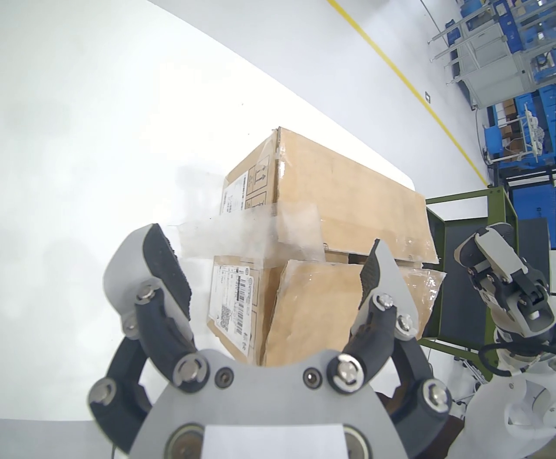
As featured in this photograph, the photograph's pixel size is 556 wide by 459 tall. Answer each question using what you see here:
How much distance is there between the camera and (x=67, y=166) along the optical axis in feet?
0.771

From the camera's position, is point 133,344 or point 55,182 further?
point 55,182

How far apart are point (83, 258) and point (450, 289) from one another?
4.383ft

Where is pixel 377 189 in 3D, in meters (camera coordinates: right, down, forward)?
(0.148, -0.058, 0.284)

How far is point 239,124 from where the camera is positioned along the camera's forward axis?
359 mm

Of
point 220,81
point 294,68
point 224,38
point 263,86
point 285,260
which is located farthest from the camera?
point 294,68

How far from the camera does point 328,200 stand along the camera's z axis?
23.1 cm

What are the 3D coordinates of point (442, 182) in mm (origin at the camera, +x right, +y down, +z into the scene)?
(2018, -566, 2353)

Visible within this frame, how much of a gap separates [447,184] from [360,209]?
9.915 feet

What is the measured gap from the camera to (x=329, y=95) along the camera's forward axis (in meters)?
1.416

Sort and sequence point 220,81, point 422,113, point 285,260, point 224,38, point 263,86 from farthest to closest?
1. point 422,113
2. point 224,38
3. point 263,86
4. point 220,81
5. point 285,260

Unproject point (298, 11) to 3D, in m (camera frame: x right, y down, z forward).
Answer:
(0.184, -1.490, 1.309)

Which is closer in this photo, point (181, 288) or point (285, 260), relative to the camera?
point (181, 288)

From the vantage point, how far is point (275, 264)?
0.187 metres

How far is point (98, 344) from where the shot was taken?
0.242m

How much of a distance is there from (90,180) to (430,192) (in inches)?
108.10

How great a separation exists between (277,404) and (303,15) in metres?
2.000

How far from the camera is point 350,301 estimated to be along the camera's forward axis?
0.240 m

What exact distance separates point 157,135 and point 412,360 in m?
0.356

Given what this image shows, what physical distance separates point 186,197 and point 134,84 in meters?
0.172

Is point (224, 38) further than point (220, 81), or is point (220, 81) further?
point (224, 38)

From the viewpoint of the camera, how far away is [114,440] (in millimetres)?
56

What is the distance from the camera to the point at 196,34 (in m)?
0.323
